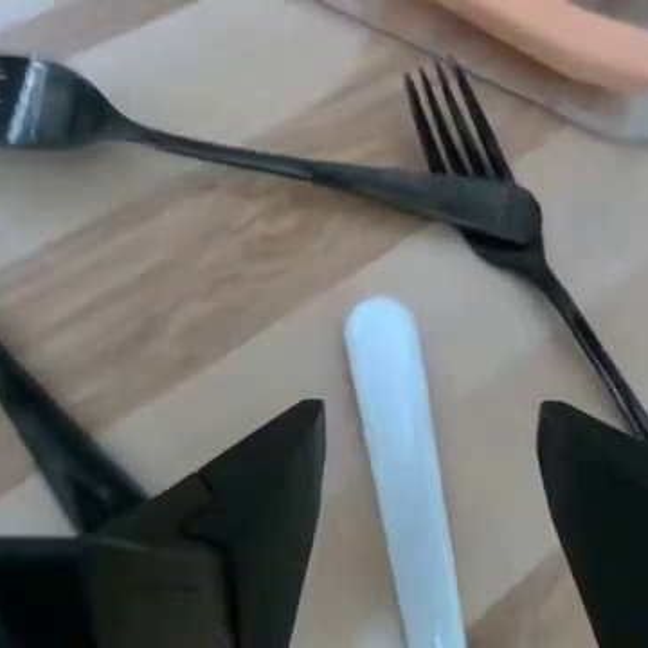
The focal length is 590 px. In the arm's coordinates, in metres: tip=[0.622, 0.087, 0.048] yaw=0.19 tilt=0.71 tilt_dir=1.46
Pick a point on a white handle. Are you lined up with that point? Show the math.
White handle: at (400, 458)
Spot straight below the gripper: (384, 446)
Gap right in the image ≈ 0.004 m
Gap up in the image ≈ -0.003 m
Image right, in the arm's axes = (cos(yaw), sin(yaw)) = (cos(0.19), sin(0.19)) = (0.982, 0.189)
Image up, in the arm's axes = (-sin(yaw), cos(yaw)) = (-0.189, 0.982)
Move = gap right × image right + gap up × image up = 0.004 × (0.982, 0.189) + (-0.003) × (-0.189, 0.982) = (0.004, -0.002) m
Goal = tip + move = (0.622, 0.087) + (0.004, -0.002) = (0.626, 0.085) m
Length of the move = √(0.004² + (-0.002)²) = 0.004 m
Lined up (within 0.02 m)? 0.004 < 0.02, so yes
